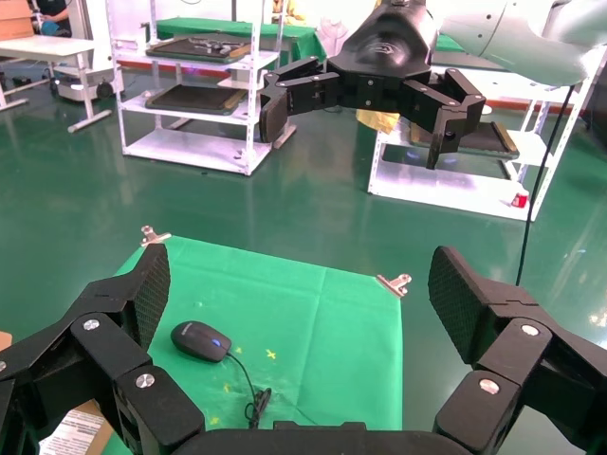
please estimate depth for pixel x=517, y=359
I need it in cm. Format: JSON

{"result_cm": 9.7}

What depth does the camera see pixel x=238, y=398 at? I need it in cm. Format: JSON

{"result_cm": 60.6}

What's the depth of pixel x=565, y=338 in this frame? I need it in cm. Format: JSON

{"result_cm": 10.7}

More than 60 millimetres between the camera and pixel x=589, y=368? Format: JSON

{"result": true}

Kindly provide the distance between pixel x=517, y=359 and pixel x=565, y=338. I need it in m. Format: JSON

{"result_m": 0.020}

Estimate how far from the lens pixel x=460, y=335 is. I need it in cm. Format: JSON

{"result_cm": 13.7}

